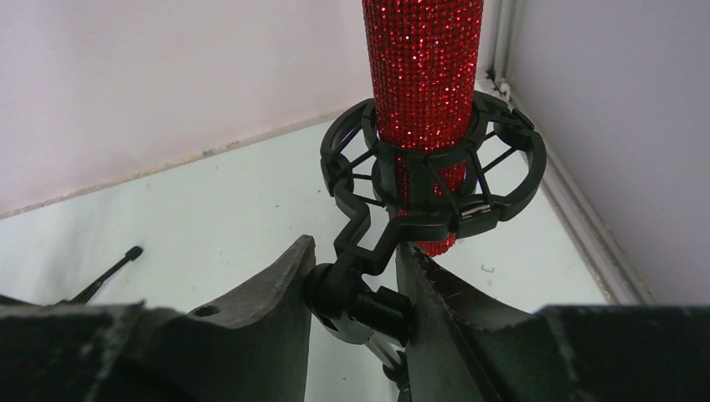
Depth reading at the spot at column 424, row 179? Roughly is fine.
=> Approximately 143 millimeters.
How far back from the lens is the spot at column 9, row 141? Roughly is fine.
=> Approximately 544 millimeters.
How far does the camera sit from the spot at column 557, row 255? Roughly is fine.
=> Approximately 405 millimeters.
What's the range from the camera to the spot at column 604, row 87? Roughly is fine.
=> Approximately 384 millimeters.
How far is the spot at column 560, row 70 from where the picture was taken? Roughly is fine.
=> Approximately 453 millimeters.
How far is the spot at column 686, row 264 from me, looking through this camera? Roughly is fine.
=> Approximately 339 millimeters.
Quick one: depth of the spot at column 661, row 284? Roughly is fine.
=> Approximately 373 millimeters.
